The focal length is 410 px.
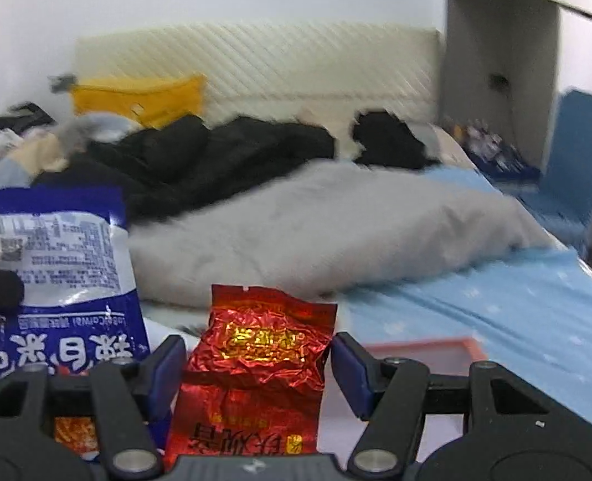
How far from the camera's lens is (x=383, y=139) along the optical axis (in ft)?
4.70

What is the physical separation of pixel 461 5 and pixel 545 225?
3.822ft

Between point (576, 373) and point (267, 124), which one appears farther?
point (267, 124)

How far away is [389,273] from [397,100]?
1453 millimetres

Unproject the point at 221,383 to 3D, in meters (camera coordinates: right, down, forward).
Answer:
(-0.022, 0.044, 0.119)

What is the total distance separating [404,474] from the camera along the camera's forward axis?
0.06m

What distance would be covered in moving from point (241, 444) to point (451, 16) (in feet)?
7.18

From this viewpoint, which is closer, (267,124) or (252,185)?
(252,185)

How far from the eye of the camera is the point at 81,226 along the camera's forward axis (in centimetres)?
19.7

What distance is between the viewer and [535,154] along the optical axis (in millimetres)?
1730

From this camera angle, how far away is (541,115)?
5.403 feet

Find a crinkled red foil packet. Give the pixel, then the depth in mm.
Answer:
(261, 345), 127 mm

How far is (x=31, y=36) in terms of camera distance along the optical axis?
1.68 metres

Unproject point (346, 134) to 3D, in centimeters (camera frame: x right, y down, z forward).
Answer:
(21.6, -44.6, 167.8)

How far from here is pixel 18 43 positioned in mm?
1679

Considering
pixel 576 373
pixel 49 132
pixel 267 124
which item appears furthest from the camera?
pixel 49 132

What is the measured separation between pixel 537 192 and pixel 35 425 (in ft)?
6.65

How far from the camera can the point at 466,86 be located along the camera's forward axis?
6.296 ft
